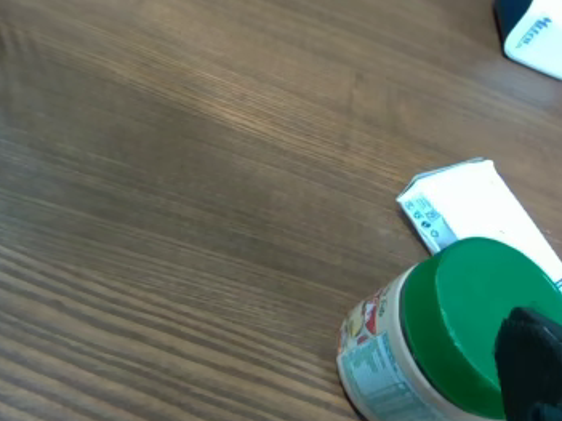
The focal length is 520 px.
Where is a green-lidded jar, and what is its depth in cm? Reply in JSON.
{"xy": [418, 332], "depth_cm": 19.4}
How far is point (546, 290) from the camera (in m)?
0.21
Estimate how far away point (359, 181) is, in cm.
32.8
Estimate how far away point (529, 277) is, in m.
0.21
